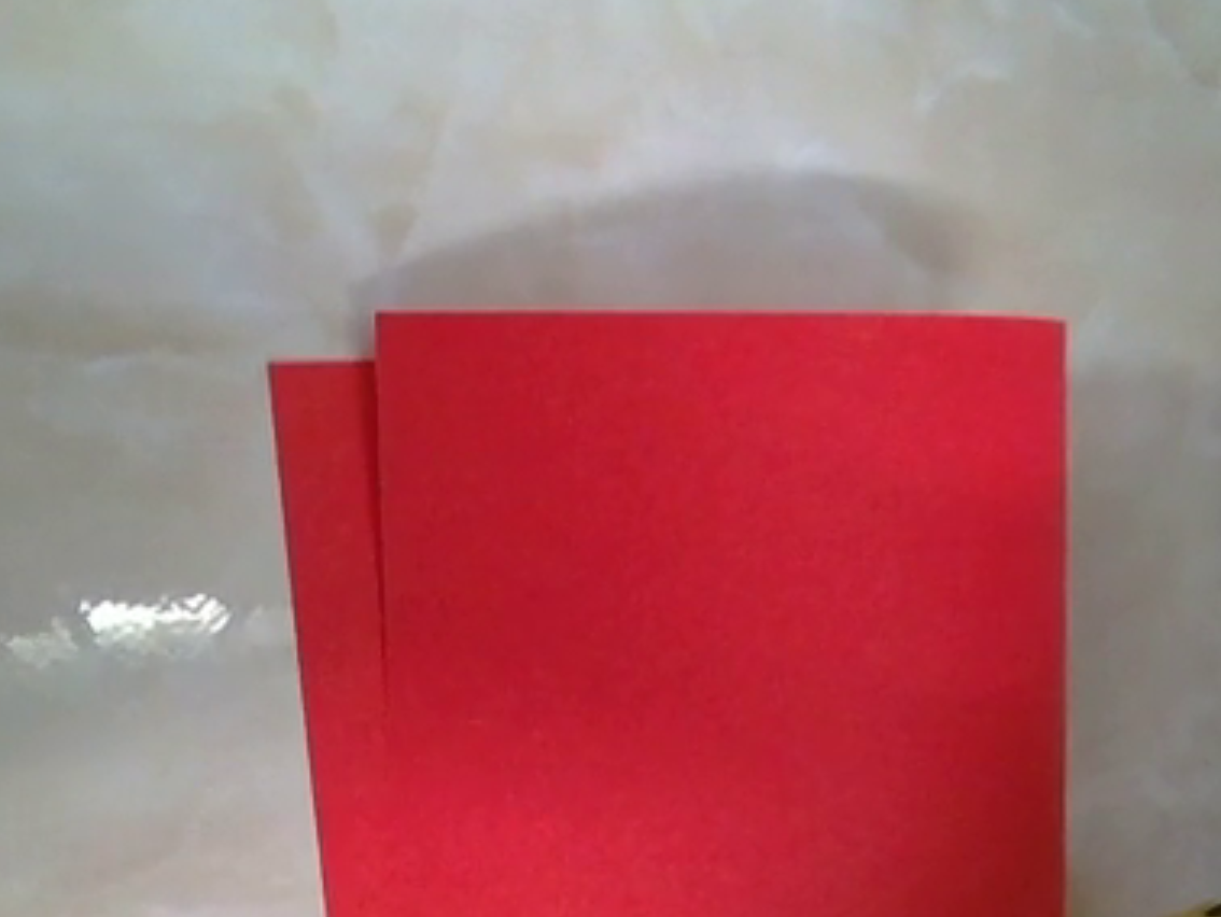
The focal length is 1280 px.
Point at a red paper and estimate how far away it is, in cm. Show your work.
Pixel: (712, 682)
Edge pixels: (324, 860), (1061, 860)
Size in the image = 1061 − 324 = 737 px
True size ≈ 8.2 cm
Depth = focal length × true size ÷ size in the image = 1280 × 8.2 ÷ 737 = 14.2 cm
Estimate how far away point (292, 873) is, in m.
0.132
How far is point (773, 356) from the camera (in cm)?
13.2
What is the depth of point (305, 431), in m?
0.128
